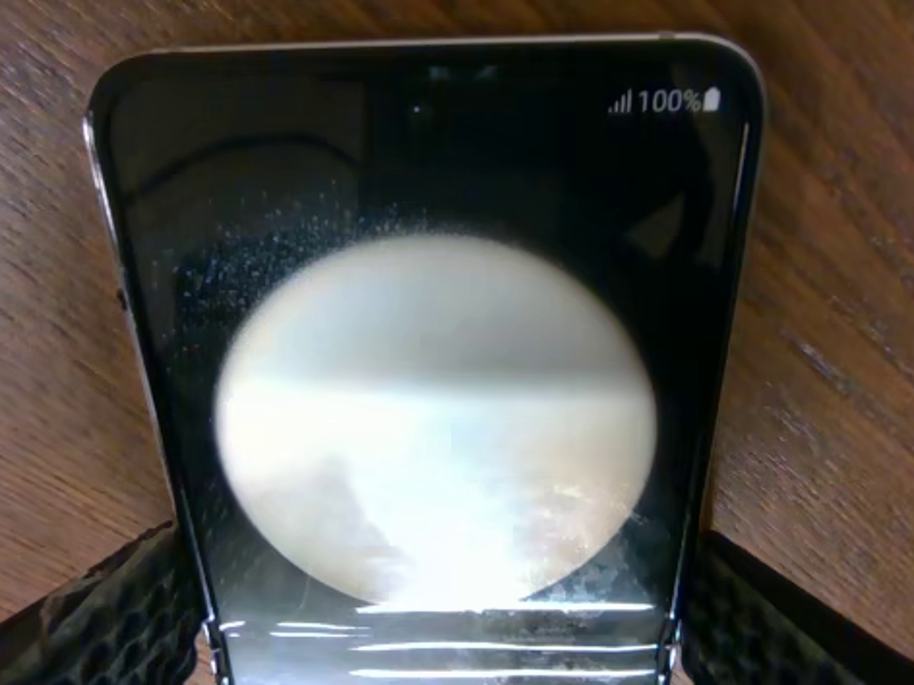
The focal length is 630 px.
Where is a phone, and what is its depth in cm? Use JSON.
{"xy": [504, 163], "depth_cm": 6.8}
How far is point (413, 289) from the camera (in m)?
0.074
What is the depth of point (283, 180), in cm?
7.0
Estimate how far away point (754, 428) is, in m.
0.092
